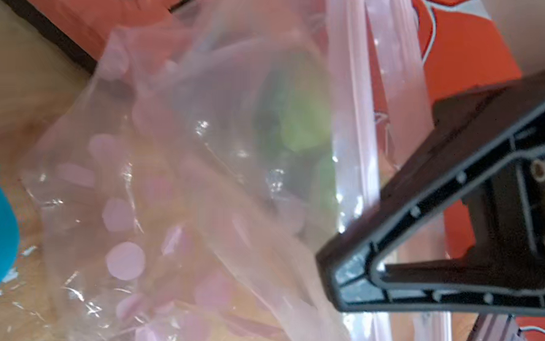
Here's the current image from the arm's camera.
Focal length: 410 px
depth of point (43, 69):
39.1 centimetres
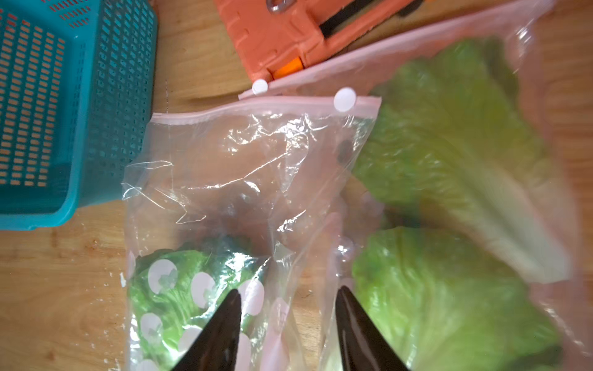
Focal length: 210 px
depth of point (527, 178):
12.8 centimetres
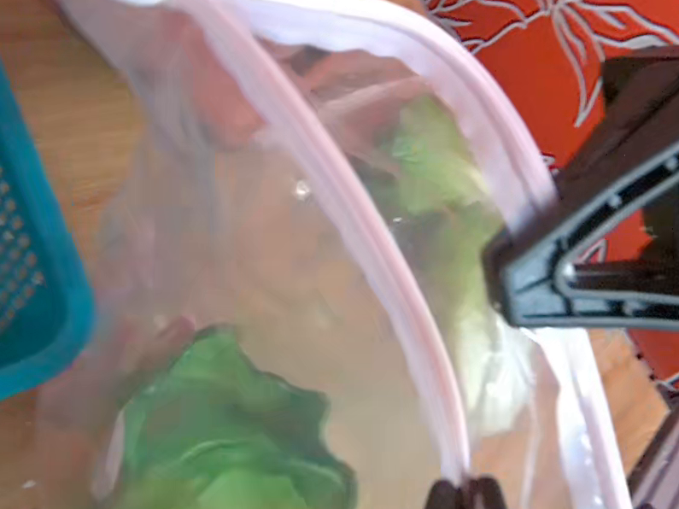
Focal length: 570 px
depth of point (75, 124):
49.0 centimetres
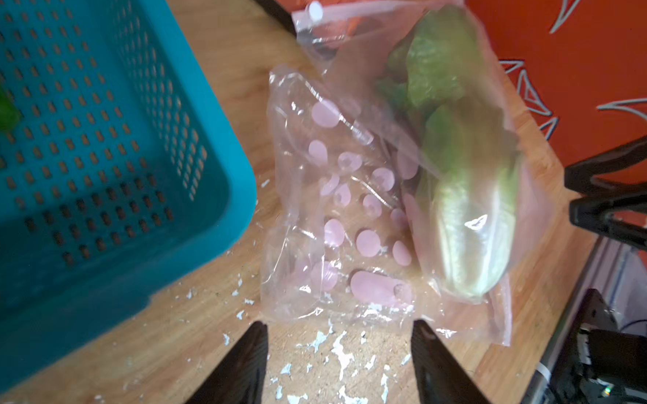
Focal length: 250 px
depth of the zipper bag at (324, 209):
25.6 centimetres
